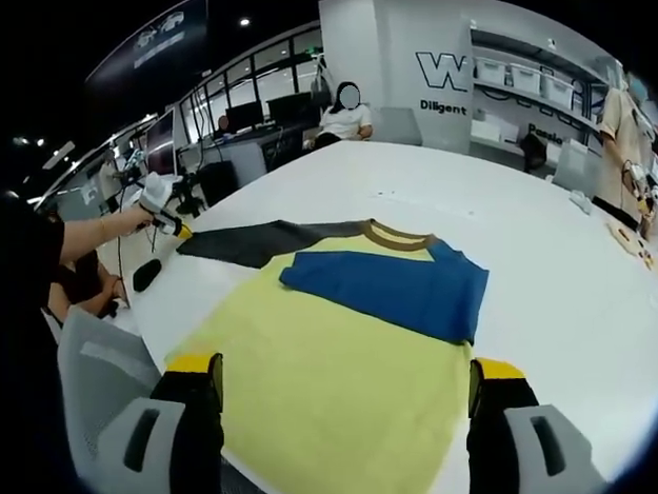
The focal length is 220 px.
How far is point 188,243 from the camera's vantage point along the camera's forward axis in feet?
1.593

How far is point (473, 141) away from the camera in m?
1.539

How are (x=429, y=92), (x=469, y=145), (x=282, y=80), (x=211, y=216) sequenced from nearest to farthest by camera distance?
(x=211, y=216)
(x=469, y=145)
(x=429, y=92)
(x=282, y=80)

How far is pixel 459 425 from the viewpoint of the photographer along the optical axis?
139mm

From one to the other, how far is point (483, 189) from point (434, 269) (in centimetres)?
42.6

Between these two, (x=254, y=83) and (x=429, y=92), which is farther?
(x=254, y=83)

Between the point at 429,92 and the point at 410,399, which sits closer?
the point at 410,399

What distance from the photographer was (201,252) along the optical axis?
444 millimetres

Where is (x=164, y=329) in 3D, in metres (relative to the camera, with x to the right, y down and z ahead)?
(-0.285, 0.135, 0.285)

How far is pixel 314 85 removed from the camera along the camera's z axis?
2.111 meters

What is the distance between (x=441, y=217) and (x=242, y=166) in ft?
7.459

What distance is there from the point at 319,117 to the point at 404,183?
2247 mm

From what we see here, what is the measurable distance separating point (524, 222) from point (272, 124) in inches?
114.00

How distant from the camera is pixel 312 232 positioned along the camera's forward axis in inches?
16.67

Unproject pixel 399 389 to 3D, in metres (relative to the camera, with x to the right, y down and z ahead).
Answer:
(0.072, 0.148, 0.188)

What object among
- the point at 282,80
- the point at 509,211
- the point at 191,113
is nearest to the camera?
the point at 509,211

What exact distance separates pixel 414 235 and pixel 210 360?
0.375 m

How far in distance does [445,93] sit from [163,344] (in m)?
2.858

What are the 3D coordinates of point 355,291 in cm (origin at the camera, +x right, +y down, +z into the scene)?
(3.6, 6.1, 30.1)

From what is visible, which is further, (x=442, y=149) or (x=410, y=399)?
(x=442, y=149)

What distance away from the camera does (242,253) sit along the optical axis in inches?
16.28

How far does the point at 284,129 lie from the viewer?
2.089 m

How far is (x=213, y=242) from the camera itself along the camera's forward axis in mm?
469
